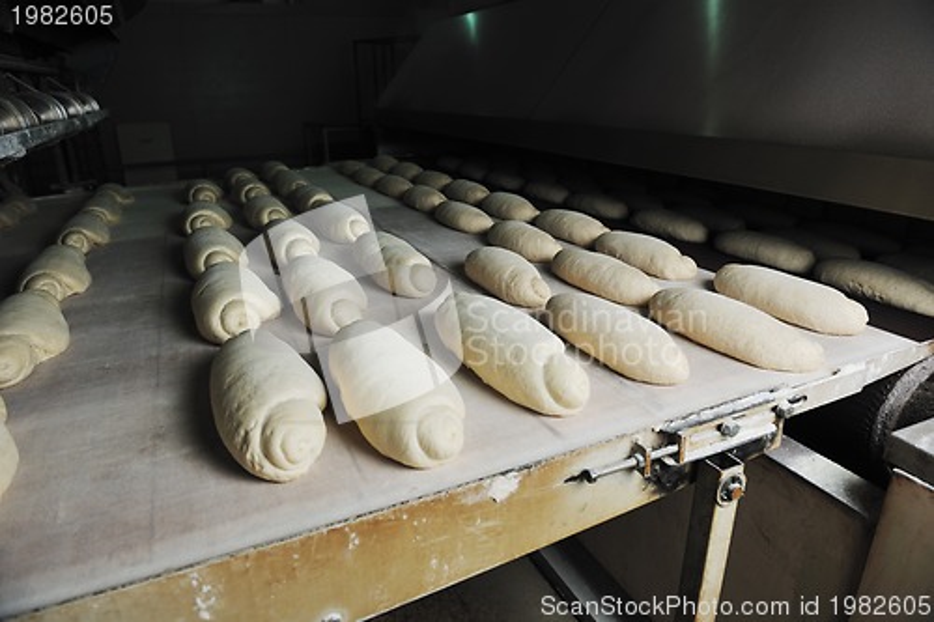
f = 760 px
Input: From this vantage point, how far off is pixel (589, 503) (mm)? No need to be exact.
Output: approx. 829 millimetres
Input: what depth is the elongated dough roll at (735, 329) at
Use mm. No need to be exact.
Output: approx. 993 millimetres
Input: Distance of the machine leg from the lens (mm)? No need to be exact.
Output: approx. 902 millimetres
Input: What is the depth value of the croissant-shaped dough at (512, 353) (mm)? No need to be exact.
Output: approx. 912 millimetres
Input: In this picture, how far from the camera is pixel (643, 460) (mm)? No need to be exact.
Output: approx. 827 millimetres
